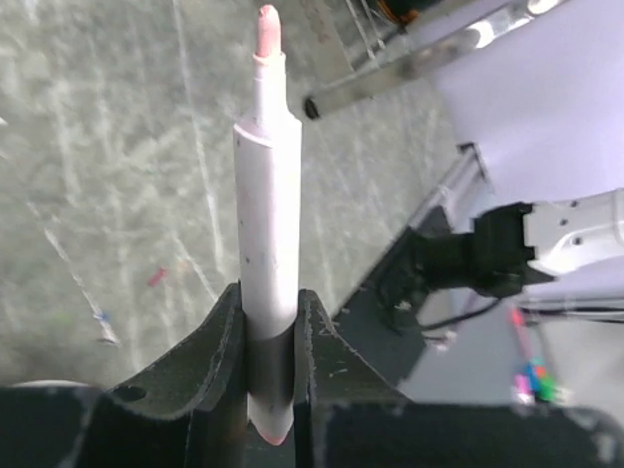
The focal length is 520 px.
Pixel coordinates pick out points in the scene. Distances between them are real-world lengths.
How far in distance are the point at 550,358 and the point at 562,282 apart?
21.5 cm

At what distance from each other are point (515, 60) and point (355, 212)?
38.0cm

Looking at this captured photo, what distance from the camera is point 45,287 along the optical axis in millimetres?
286

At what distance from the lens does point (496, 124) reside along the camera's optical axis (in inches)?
31.23

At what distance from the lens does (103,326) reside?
30.9 cm

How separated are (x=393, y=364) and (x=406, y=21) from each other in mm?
388

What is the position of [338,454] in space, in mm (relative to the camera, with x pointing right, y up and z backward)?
(2, -15, -35)

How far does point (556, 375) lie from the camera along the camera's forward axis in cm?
102.0

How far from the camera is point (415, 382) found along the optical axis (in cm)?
57.7

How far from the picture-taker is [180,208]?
0.367m

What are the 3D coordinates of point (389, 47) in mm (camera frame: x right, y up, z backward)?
(95, 231, -646)

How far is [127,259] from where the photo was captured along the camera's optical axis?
0.328 metres

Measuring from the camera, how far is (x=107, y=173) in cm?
32.6

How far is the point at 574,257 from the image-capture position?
475mm

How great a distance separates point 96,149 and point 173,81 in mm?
87

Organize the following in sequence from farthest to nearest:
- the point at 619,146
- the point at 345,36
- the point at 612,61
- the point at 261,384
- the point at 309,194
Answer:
the point at 619,146 → the point at 612,61 → the point at 345,36 → the point at 309,194 → the point at 261,384

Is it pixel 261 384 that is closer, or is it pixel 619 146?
pixel 261 384

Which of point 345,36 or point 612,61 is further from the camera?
point 612,61

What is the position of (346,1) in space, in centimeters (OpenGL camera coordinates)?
(3.6, 24.0, -53.9)

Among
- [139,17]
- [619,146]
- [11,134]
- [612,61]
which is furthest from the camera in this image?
[619,146]

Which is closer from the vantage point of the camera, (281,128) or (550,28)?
(281,128)

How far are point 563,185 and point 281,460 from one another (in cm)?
61.4

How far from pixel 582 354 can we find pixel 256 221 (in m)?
1.067
